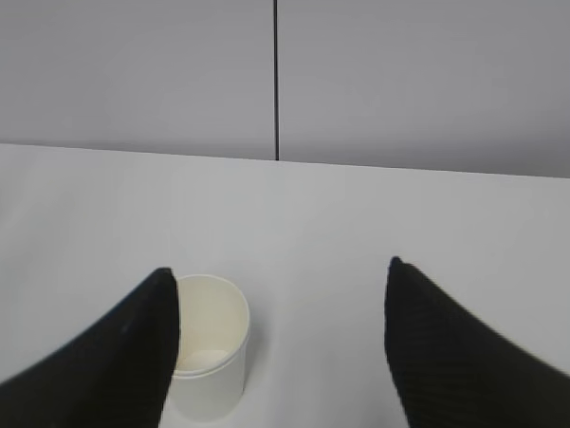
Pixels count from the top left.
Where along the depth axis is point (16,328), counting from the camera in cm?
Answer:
Close to 40.4cm.
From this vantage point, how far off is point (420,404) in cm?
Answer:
10.0cm or so.
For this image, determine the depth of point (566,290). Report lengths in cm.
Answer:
Its depth is about 43.4cm.
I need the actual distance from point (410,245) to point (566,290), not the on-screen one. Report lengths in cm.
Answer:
Close to 14.3cm.
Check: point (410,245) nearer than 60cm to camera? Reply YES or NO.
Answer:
YES
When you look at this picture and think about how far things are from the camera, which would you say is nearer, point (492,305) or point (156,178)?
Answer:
point (492,305)
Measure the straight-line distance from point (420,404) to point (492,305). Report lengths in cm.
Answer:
roughly 36.1cm
